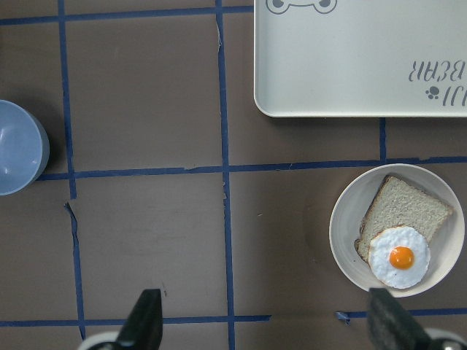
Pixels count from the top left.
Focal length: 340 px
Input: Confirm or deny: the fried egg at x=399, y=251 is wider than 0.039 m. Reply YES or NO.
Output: YES
